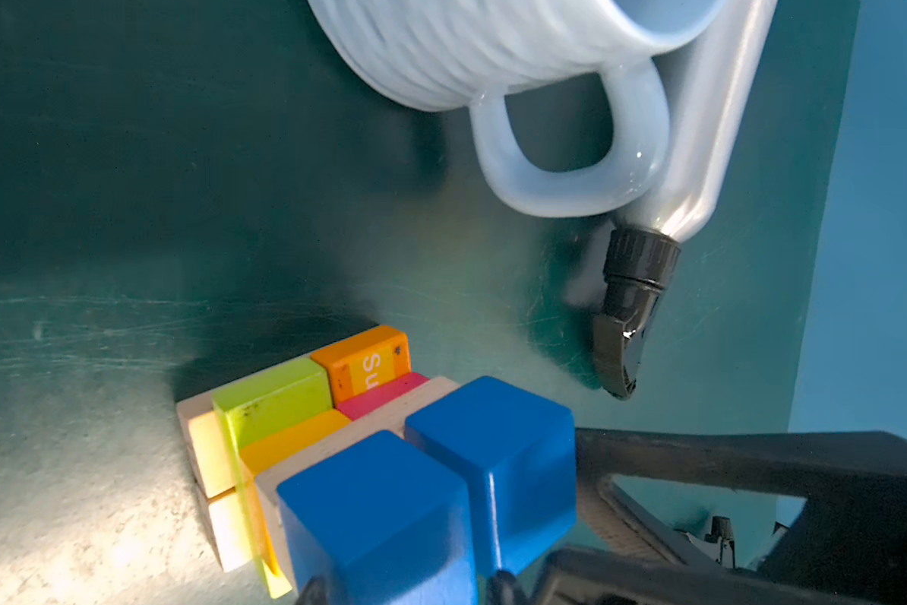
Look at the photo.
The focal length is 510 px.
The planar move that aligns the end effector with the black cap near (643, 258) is 109mm to the right and 2mm up.
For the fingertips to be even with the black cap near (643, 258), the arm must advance 151mm.
